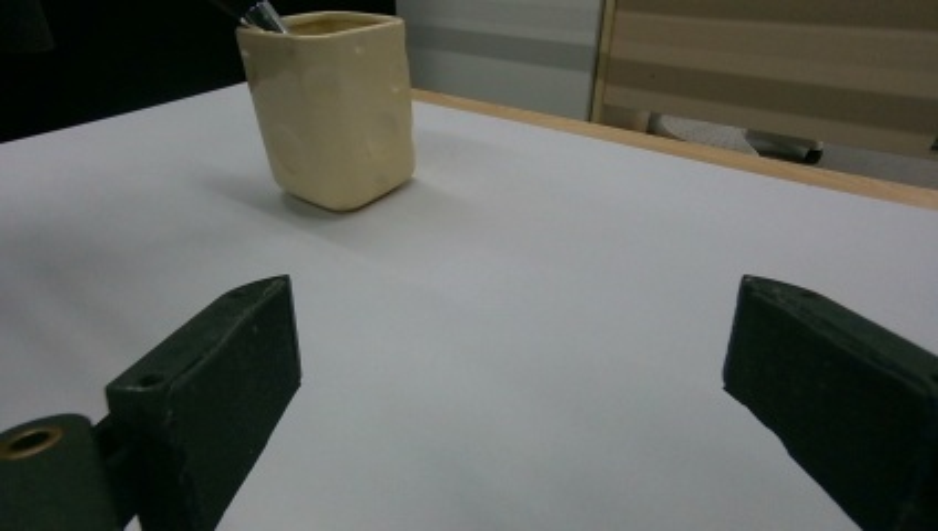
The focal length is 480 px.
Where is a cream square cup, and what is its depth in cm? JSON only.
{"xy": [326, 71], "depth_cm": 26.2}
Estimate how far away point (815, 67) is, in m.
1.124
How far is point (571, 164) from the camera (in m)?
0.378
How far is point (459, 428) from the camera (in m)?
0.180
